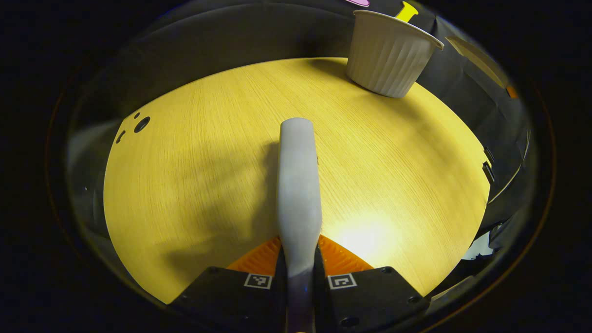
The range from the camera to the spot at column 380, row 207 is 16 centimeters.
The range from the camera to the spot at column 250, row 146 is 19 centimeters.
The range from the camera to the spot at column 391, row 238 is 14 centimeters.
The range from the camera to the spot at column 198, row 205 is 15 centimeters.
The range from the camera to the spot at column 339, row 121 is 22 centimeters.
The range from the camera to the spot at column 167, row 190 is 15 centimeters.
